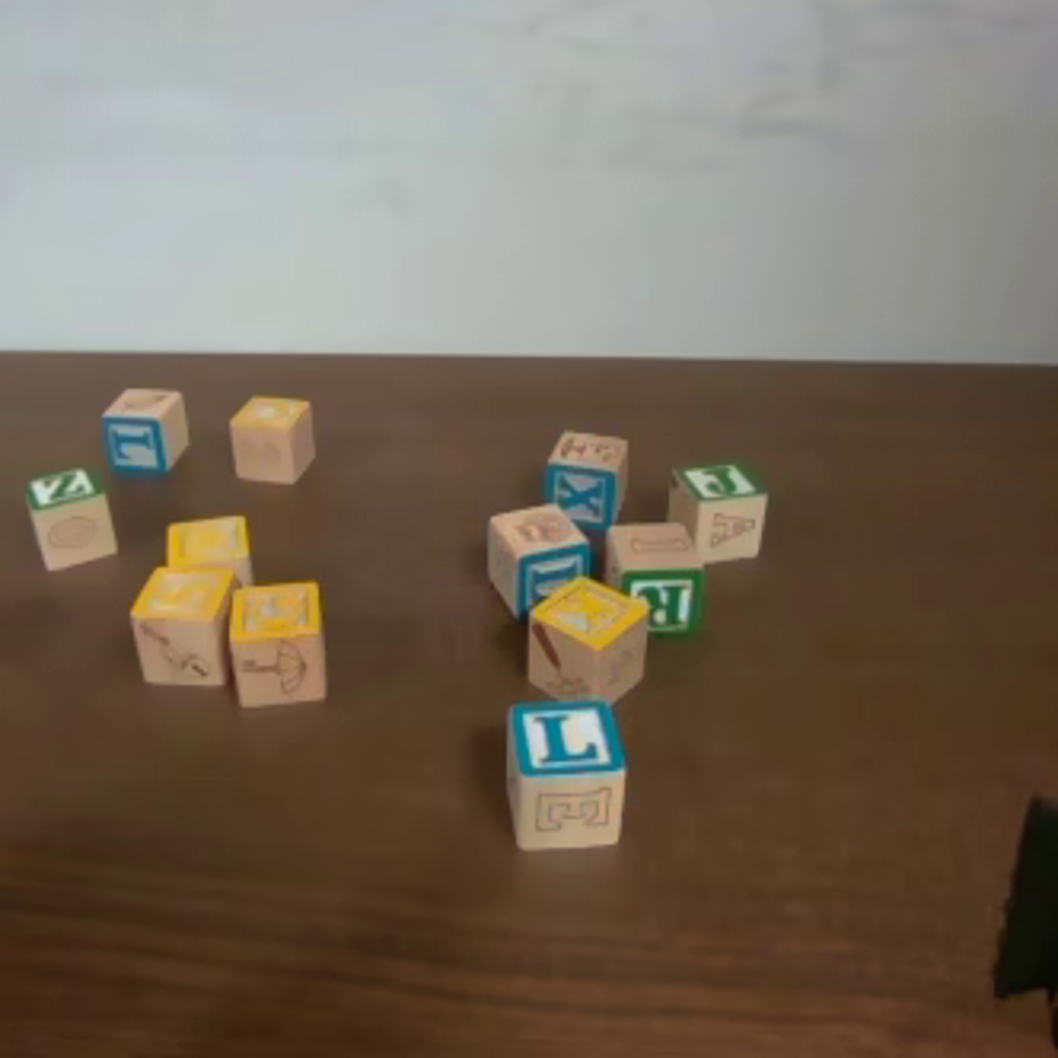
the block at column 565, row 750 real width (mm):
32
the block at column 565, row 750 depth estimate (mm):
299
